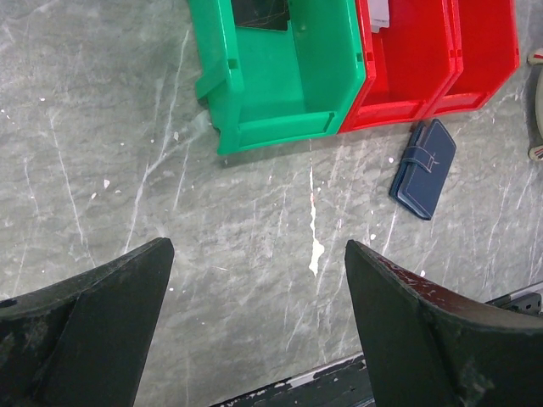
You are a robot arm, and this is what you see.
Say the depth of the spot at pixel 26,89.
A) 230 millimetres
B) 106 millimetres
A) 230 millimetres
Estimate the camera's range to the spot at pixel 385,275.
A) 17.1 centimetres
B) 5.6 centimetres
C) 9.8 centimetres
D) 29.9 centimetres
C) 9.8 centimetres
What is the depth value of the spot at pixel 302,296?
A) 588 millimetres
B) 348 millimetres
B) 348 millimetres
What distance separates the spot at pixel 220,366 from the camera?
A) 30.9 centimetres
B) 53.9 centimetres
A) 30.9 centimetres
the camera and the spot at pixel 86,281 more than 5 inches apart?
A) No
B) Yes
A) No
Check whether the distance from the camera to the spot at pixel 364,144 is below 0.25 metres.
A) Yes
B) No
B) No
